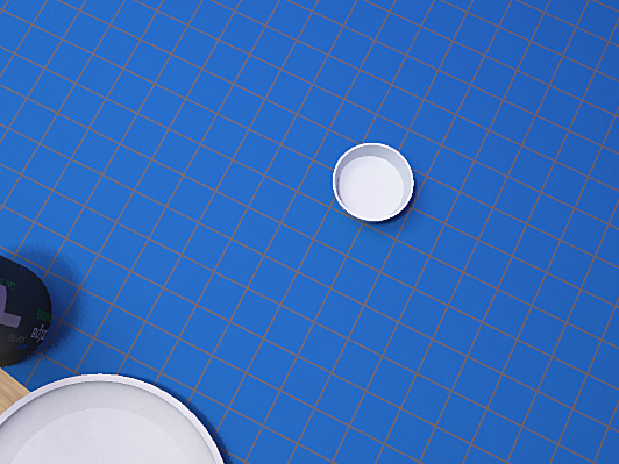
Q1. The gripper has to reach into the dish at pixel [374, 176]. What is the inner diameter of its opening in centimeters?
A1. About 5 cm

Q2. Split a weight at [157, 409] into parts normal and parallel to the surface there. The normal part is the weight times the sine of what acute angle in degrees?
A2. About 65°

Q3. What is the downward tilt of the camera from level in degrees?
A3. About 78°

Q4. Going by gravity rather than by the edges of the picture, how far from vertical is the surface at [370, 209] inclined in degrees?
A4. About 90°

